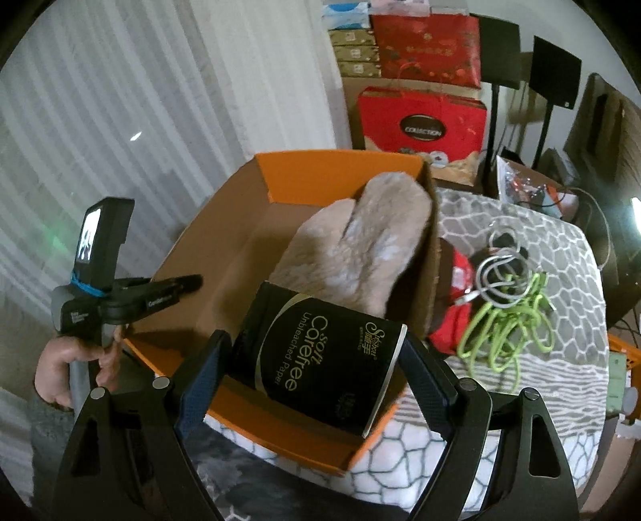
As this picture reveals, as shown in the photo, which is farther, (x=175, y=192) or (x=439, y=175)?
(x=439, y=175)

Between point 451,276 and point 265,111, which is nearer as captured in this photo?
point 451,276

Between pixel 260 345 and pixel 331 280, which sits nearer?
pixel 260 345

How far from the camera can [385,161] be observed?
0.863ft

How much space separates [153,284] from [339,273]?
0.627 ft

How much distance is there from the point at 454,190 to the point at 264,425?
386 mm

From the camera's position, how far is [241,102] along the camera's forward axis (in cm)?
32.7

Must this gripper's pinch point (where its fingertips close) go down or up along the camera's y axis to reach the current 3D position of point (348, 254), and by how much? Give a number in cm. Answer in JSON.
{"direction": "up", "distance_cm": 4.9}

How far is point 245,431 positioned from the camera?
12.3 cm

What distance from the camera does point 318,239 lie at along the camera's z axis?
0.28 metres

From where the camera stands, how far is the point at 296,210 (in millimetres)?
372

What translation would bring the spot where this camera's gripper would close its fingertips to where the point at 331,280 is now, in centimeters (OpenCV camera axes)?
(1.6, -2.1, 12.2)

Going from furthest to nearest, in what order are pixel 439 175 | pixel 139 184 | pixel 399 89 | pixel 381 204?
pixel 439 175 > pixel 399 89 > pixel 139 184 > pixel 381 204

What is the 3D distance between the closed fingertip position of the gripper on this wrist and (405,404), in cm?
13.6

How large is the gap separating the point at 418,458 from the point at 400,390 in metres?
0.11

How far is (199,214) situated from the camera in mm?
272

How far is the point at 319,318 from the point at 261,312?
27 mm

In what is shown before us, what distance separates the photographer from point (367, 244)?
0.757ft

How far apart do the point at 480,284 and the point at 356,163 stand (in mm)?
198

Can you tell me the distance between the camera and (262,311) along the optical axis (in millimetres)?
109

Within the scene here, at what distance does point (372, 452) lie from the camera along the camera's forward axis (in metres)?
0.17

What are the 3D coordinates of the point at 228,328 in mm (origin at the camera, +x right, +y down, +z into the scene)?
(-103, 76, 277)

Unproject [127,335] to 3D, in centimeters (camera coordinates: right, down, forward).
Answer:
(-19.1, 7.1, 19.0)

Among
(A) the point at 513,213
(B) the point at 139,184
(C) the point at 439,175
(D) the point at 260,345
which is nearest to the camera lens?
(D) the point at 260,345

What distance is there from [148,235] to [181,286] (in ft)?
0.89

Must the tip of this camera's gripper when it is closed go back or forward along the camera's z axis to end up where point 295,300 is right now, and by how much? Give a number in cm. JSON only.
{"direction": "back", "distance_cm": 2.1}

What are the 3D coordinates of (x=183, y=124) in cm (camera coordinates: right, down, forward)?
(-23.0, -24.8, 33.6)
